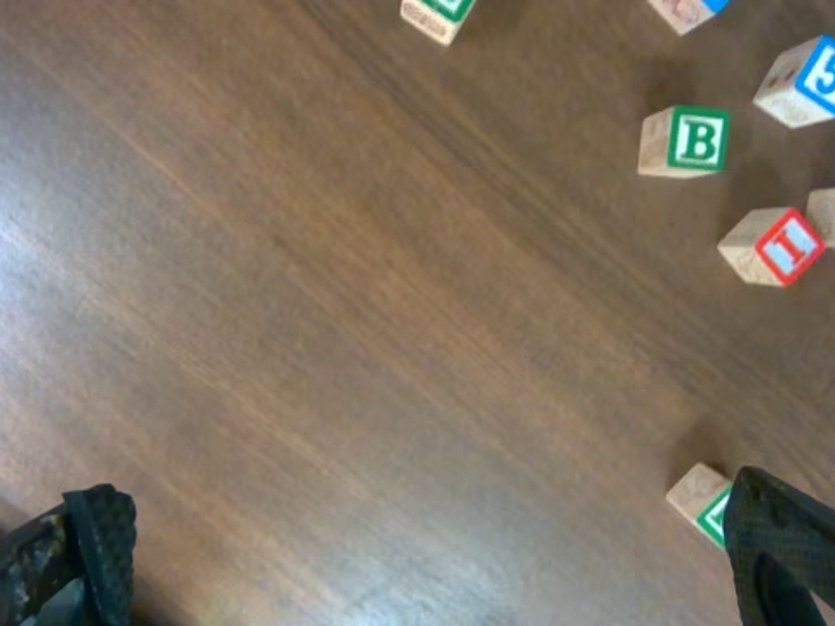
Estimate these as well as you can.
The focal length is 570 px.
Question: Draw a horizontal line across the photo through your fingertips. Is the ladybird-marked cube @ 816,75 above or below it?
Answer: The ladybird-marked cube @ 816,75 appears above the fingertips in the photo.

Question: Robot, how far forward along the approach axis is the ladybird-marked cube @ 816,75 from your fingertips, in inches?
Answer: Roughly 9.1 inches ahead of the tips.

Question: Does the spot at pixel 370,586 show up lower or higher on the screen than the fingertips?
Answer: In the photo, the spot at pixel 370,586 appears lower than the fingertips.

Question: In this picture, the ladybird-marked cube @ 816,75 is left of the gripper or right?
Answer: Right, as far as I can tell.

